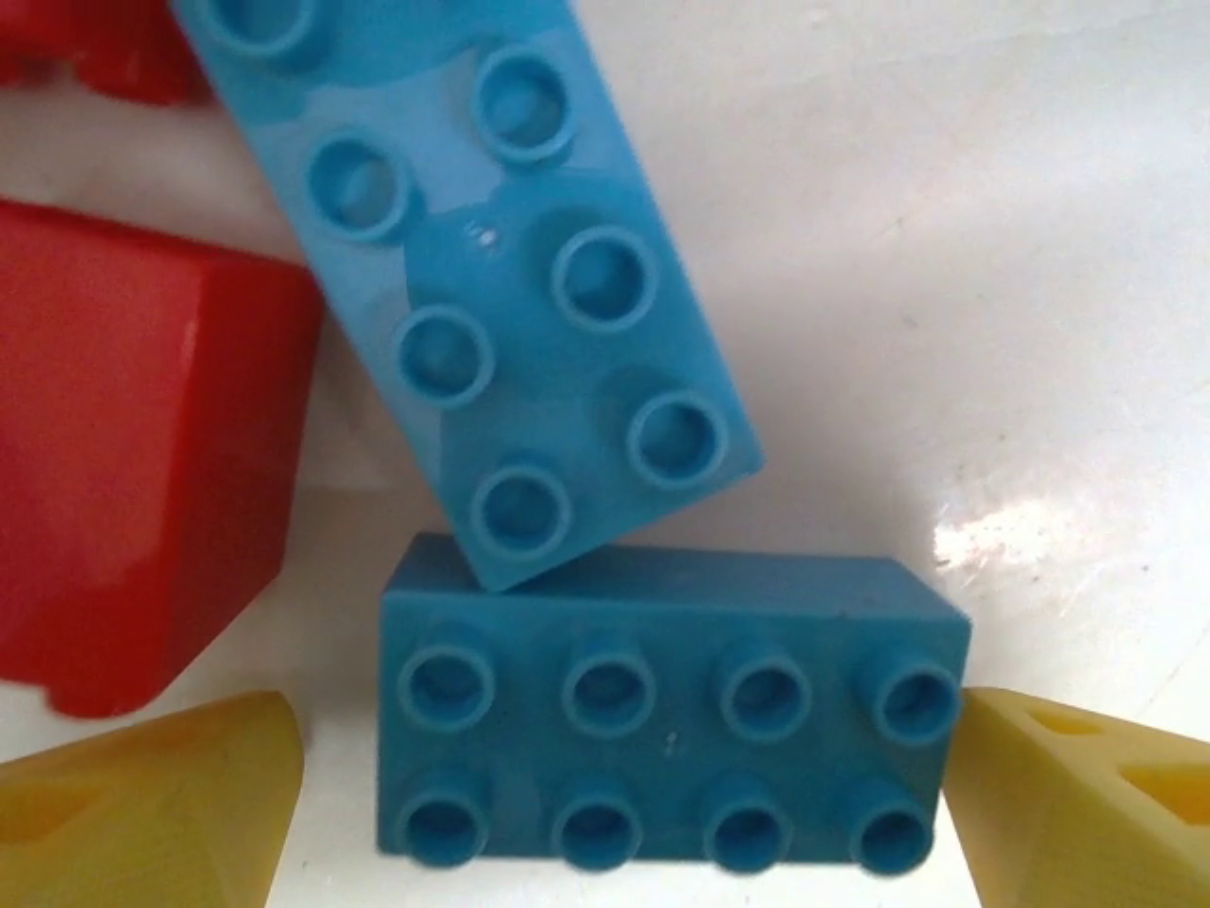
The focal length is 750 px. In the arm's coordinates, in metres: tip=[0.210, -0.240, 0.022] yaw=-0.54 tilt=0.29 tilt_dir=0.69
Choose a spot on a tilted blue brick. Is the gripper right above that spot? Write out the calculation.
Tilted blue brick: at (509, 286)
Where the gripper would land: (618, 729)
Offset right in the image ≈ -0.011 m
Offset up in the image ≈ 0.054 m
Image right, in the arm's axes = (cos(yaw), sin(yaw)) = (cos(-0.54), sin(-0.54)) = (0.858, -0.514)
Image up, in the arm's axes = (-sin(yaw), cos(yaw)) = (0.514, 0.858)
Move = offset right * image right + offset up * image up = -0.011 * (0.858, -0.514) + 0.054 * (0.514, 0.858) = (0.018, 0.052) m
Target = tip + move = (0.210, -0.240) + (0.018, 0.052) = (0.228, -0.188) m
Length of the move = sqrt(0.018^2 + 0.052^2) = 0.055 m
Lined up (within 0.02 m)? 0.055 >= 0.02, so no
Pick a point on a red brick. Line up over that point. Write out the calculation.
Red brick: at (135, 475)
Where the gripper would land: (618, 729)
Offset right in the image ≈ -0.041 m
Offset up in the image ≈ 0.039 m
Image right, in the arm's axes = (cos(yaw), sin(yaw)) = (cos(-0.54), sin(-0.54)) = (0.858, -0.514)
Image up, in the arm's axes = (-sin(yaw), cos(yaw)) = (0.514, 0.858)
Move = offset right * image right + offset up * image up = -0.041 * (0.858, -0.514) + 0.039 * (0.514, 0.858) = (-0.015, 0.055) m
Target = tip + move = (0.210, -0.240) + (-0.015, 0.055) = (0.195, -0.185) m
Length of the move = sqrt((-0.015)^2 + 0.055^2) = 0.057 m
Lined up already (within 0.02 m)? 0.057 >= 0.02, so no
